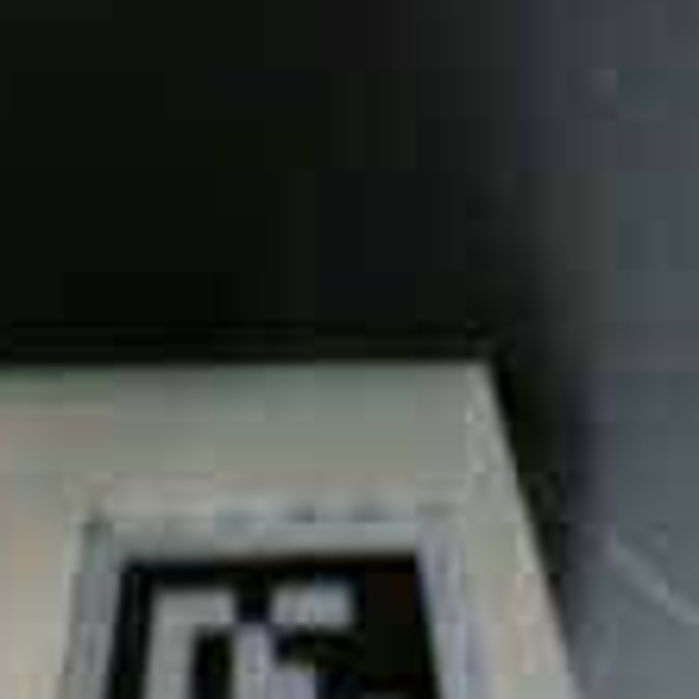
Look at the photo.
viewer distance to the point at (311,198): 79 mm
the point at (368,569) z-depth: 66 mm
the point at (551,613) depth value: 65 mm
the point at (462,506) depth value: 71 mm
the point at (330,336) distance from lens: 82 mm
